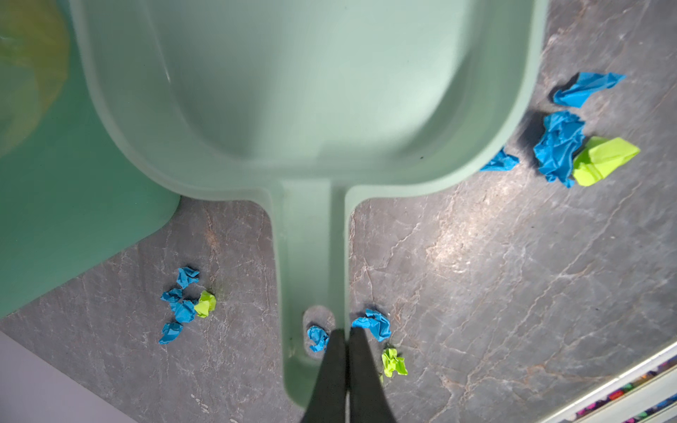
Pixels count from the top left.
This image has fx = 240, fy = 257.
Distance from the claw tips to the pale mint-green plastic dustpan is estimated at 9.3 centimetres.
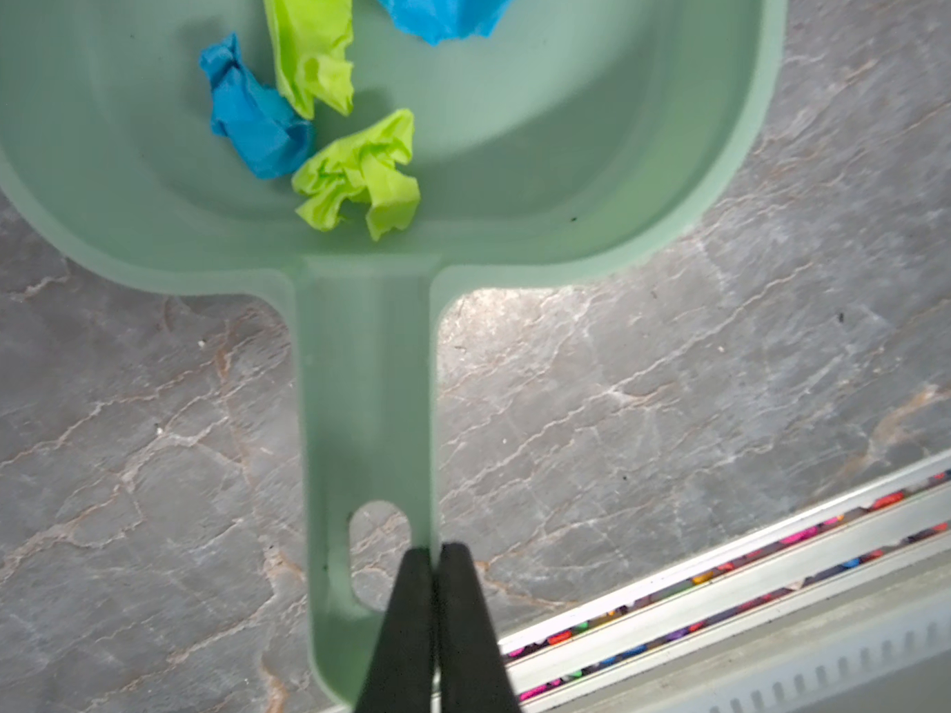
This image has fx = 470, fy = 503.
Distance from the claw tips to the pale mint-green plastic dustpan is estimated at 10.2 centimetres.
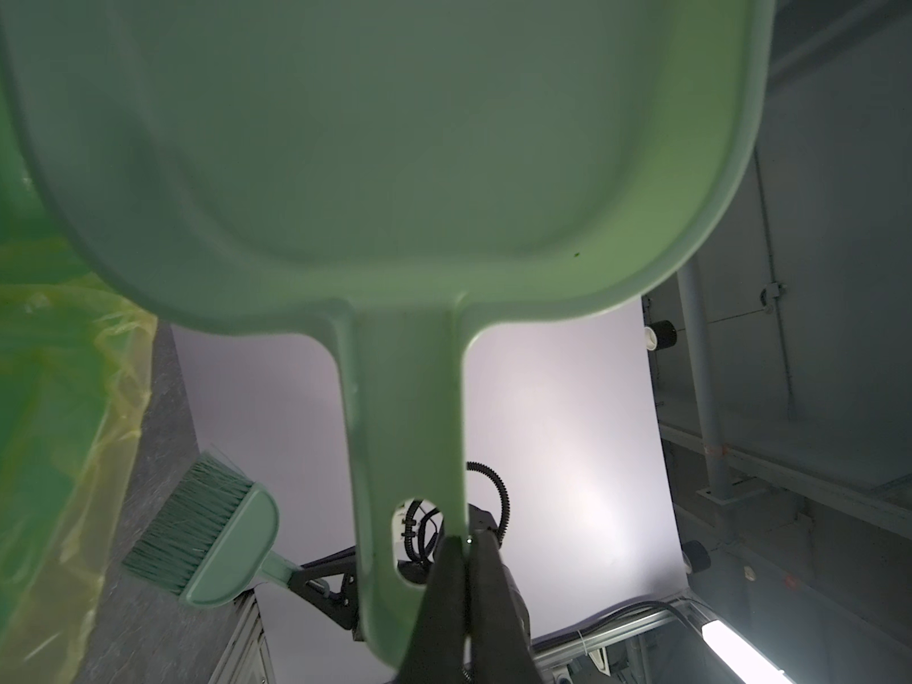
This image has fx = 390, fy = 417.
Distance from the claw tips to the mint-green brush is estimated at 42.3 centimetres.
